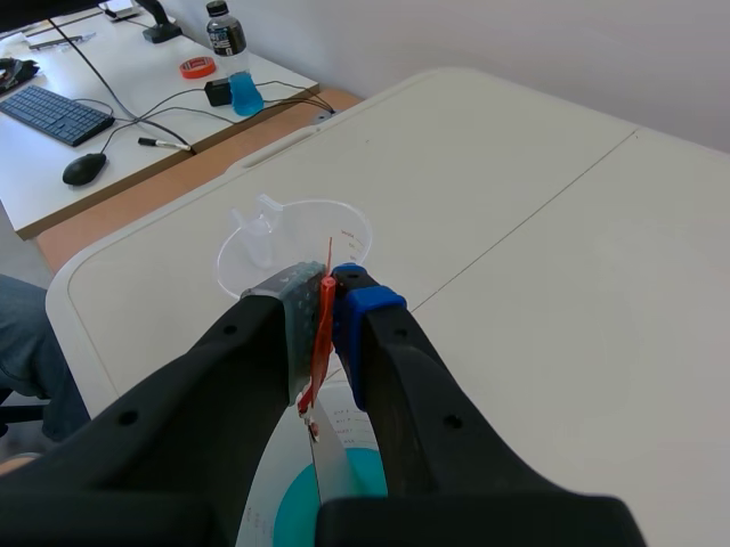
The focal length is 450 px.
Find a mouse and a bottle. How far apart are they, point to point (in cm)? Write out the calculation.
Mouse: pixel (84, 168), depth ≈ 89.3 cm
Bottle: pixel (224, 27), depth ≈ 87.6 cm
Offset in the image plane ≈ 39.8 cm
Depth offset = 89.3 − 87.6 = 1.7 cm
Total distance = √(offset in the image plane² + depth offset²) = √(39.8² + 1.7²) = 39.8 cm
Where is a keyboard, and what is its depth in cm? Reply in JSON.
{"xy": [72, 122], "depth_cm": 105.6}
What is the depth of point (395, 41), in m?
0.847
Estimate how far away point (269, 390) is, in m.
0.098
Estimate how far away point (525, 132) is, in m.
0.473
